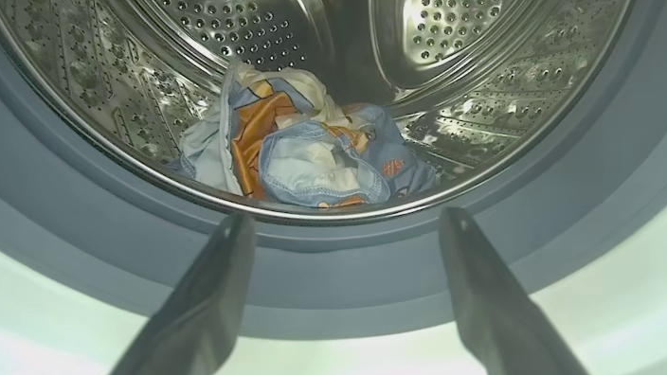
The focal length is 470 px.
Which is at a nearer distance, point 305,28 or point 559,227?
point 559,227

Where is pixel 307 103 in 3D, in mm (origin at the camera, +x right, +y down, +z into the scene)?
(-21, -67, 369)

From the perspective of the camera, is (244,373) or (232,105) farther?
(232,105)

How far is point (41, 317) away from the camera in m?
0.234

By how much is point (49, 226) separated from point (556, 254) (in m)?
0.217

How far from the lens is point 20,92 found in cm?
21.1

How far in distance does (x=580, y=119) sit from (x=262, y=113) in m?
0.233

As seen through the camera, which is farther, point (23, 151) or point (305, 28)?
point (305, 28)

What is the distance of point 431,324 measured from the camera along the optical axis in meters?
0.233

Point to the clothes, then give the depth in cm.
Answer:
[303, 151], 34.0 cm

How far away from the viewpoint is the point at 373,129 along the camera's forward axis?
1.222 feet

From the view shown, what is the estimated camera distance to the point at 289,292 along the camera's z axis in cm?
24.5

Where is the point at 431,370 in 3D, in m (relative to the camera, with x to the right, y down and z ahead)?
(0.054, 0.100, 0.260)

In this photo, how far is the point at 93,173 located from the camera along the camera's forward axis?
0.241m

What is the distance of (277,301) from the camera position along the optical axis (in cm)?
24.1

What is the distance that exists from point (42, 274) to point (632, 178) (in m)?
0.245

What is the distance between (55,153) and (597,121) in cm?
24.3

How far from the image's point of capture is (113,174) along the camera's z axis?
25.1cm
